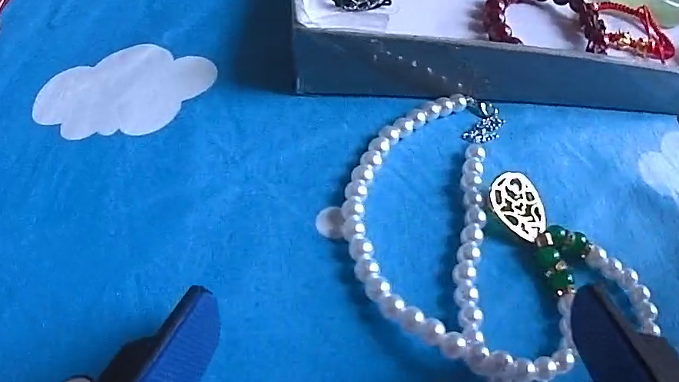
**Question:** To look directly at the pierced gold-toned metal pendant, should a person facing the camera head-on turn right or left?
**Answer:** left

**Question:** If this photo were printed on thin paper and viewed from the printed side, on which side would the pierced gold-toned metal pendant be: right or left?
**Answer:** right

